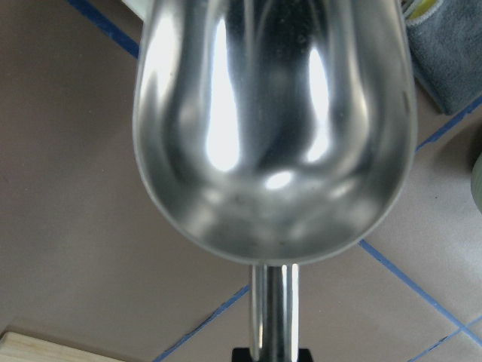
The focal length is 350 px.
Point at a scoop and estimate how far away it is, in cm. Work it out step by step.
Pixel: (275, 105)
Edges: (143, 180), (403, 180)
Span in the image = 403 − 143 = 260 px
Physical span ≈ 11.3 cm
Distance = focal length × physical span ÷ span in the image = 350 × 11.3 ÷ 260 = 15.2 cm
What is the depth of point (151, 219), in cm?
35.7
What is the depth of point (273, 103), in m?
0.144
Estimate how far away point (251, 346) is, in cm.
11.5
